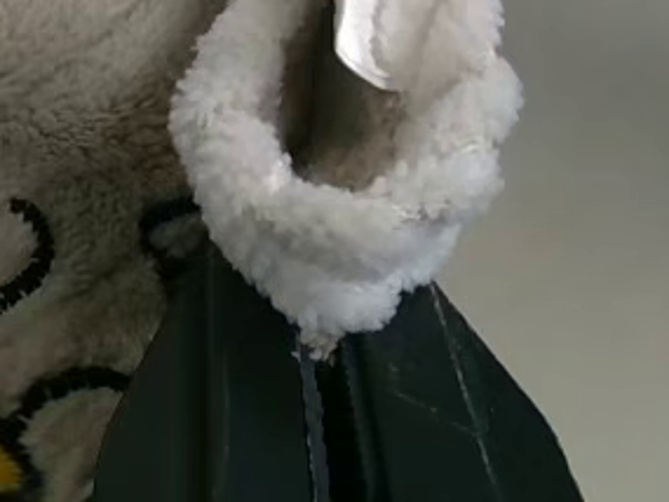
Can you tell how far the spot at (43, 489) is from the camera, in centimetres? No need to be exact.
10cm
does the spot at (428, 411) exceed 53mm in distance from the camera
yes
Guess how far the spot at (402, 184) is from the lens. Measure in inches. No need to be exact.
3in
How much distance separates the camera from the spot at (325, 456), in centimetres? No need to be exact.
7cm
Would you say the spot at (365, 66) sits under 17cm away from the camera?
yes
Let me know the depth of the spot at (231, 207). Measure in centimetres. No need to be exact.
7cm
